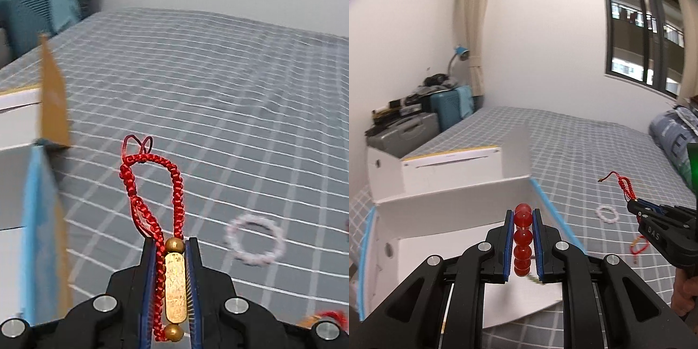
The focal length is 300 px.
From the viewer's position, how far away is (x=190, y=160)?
457 mm

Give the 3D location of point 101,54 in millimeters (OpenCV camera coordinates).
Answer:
(-229, -379, 855)

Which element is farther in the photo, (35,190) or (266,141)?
(266,141)

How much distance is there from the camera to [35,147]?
26.4 centimetres

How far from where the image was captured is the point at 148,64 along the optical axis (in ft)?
2.580

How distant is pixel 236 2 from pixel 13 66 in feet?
2.774

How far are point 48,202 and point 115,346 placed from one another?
23.1 centimetres

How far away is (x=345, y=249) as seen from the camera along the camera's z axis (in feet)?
1.039

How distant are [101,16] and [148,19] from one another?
224 mm

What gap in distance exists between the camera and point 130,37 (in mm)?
940

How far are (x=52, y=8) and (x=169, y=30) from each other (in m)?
0.500

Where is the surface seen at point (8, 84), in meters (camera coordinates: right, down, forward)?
(-0.474, -0.257, 0.721)

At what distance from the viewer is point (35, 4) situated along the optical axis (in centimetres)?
90.4

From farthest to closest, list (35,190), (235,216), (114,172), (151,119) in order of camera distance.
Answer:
(151,119) > (114,172) > (235,216) > (35,190)

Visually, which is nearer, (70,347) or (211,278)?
(70,347)

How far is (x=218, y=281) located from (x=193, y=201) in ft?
0.963

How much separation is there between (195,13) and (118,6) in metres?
0.390

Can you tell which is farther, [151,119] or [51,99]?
[151,119]

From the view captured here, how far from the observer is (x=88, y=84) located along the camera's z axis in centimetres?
70.0

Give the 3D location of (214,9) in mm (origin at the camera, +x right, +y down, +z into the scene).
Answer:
(160, -658, 1041)

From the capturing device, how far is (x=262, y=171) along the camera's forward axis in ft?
1.442

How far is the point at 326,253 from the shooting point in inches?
12.42

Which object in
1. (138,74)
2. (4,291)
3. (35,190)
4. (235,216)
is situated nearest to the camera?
(35,190)
